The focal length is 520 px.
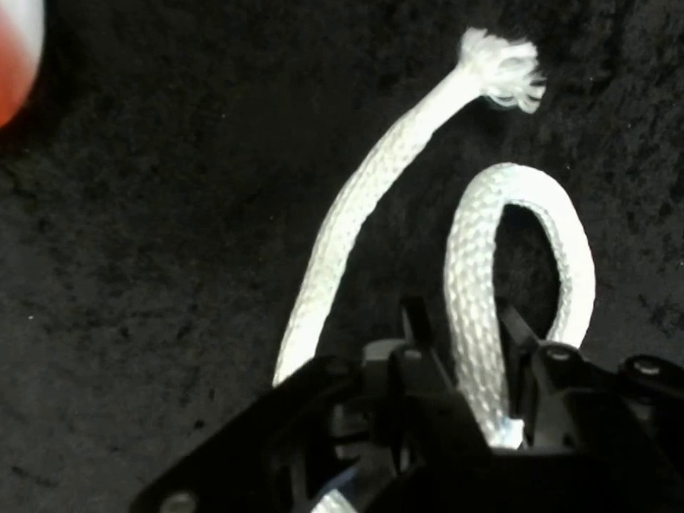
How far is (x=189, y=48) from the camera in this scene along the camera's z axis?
18.2cm

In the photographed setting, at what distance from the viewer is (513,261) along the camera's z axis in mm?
223

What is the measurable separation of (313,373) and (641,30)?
199 millimetres

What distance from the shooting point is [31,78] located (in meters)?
0.155

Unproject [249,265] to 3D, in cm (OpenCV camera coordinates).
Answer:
(-3.6, 0.3, 20.2)

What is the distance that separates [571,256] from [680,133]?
7.7 cm

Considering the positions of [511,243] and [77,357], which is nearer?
[77,357]

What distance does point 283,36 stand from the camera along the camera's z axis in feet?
0.612

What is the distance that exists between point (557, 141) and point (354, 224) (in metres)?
0.093

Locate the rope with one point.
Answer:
(345, 228)

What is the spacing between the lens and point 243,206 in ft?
0.646

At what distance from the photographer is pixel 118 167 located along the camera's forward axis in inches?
7.32

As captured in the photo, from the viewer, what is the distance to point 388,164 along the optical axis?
0.198m

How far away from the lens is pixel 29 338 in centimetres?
19.2

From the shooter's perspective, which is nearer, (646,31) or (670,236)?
(646,31)

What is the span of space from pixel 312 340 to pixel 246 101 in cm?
9.3

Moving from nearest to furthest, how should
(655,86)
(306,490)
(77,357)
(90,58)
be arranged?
(306,490), (90,58), (77,357), (655,86)

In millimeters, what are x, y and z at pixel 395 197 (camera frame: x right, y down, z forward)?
(21, -24, 207)
